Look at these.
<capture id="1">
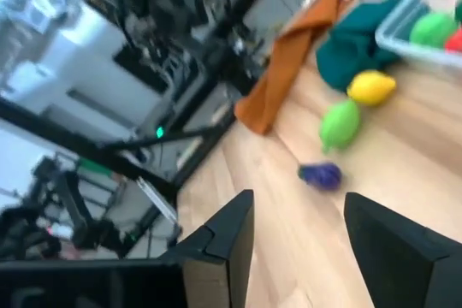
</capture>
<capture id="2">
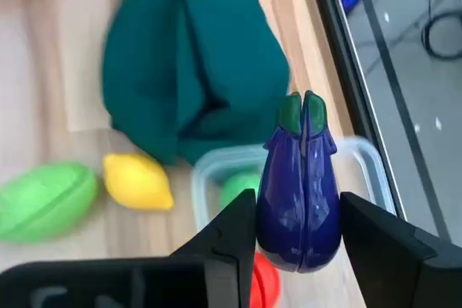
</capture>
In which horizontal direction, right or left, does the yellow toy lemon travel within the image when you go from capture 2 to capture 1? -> right
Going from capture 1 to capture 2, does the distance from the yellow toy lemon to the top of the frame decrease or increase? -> increase
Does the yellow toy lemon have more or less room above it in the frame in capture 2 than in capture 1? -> more
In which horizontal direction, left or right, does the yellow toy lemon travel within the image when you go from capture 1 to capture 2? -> left
